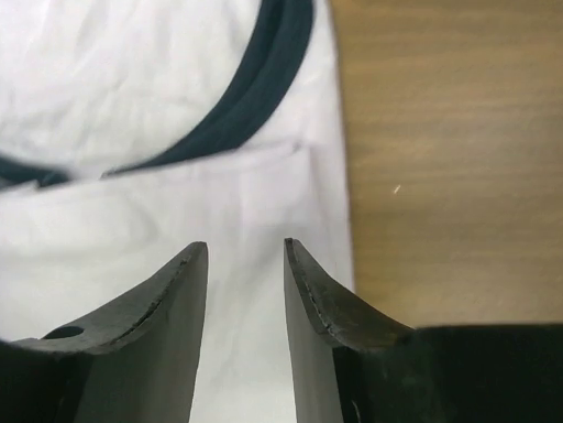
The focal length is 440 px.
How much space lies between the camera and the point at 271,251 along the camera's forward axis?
0.20 metres

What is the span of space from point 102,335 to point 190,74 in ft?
0.55

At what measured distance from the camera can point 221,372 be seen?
0.22 meters

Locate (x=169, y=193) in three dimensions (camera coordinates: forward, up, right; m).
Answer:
(0.202, 0.009, -0.053)

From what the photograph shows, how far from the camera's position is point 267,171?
0.674 ft

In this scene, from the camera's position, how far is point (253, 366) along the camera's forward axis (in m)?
0.22

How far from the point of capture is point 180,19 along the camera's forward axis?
0.21m

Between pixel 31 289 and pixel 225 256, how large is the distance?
11.6cm

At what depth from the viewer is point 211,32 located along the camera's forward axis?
0.21m

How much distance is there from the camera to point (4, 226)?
21.7cm

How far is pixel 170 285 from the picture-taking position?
0.10 m

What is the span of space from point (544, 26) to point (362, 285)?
0.14 m

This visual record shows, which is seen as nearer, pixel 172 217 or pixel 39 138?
pixel 172 217

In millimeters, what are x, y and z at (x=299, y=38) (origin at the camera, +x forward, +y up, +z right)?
(194, 78, 8)

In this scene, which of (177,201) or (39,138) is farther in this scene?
(39,138)

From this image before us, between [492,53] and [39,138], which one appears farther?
[39,138]

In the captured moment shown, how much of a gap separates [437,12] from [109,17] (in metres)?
0.16

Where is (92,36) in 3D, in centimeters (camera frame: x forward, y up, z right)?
(21.7, 9.1, -9.8)

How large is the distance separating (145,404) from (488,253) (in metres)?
0.18

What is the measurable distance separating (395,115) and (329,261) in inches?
2.97

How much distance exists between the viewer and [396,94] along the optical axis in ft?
0.67
